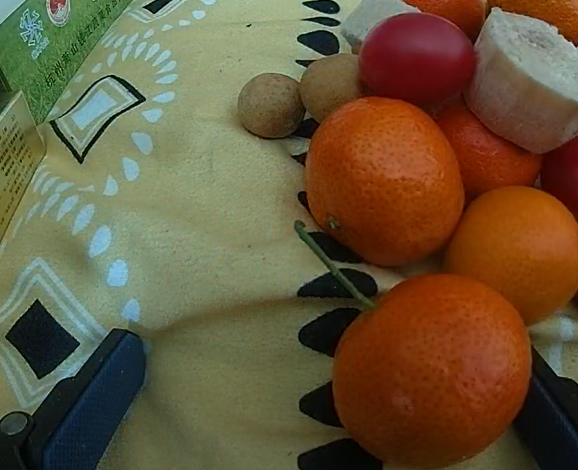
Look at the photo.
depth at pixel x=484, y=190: 3.7 in
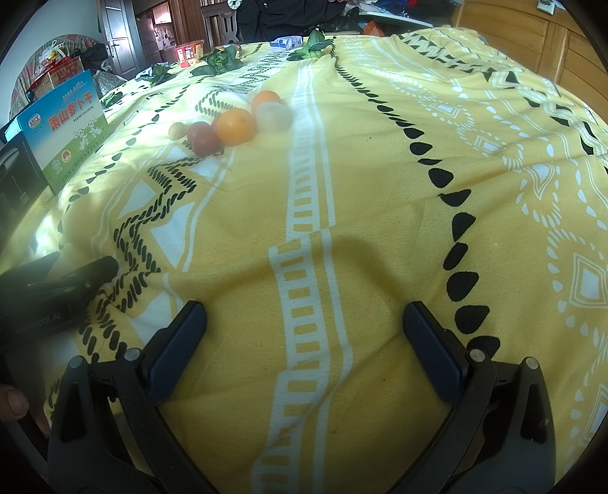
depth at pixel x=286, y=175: 5.8 in
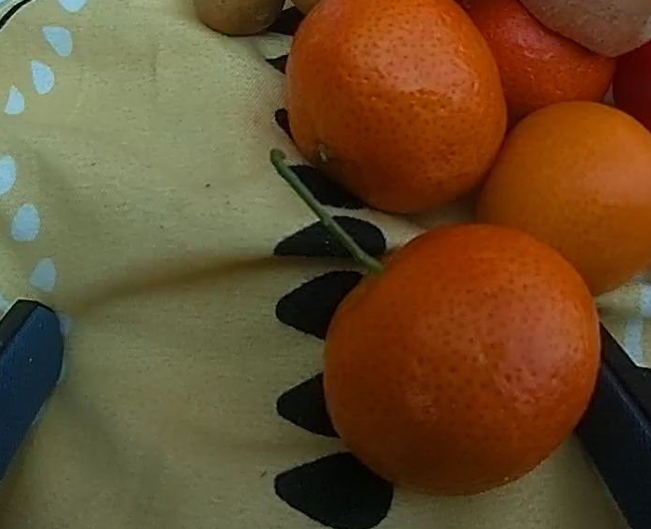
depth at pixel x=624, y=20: 3.2 in
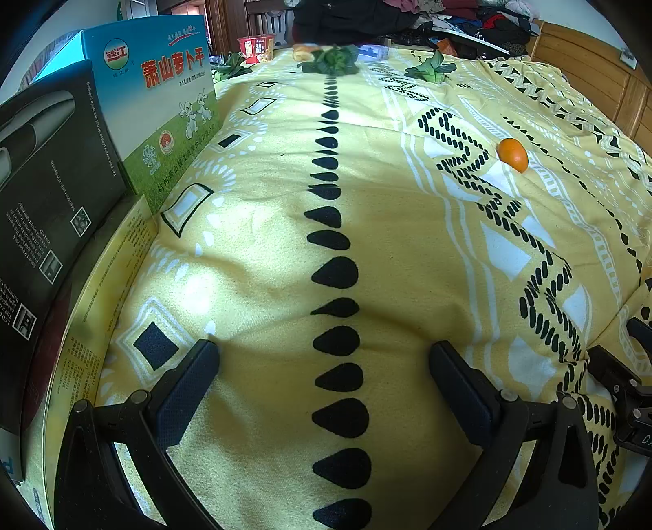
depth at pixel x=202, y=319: 3.8 in
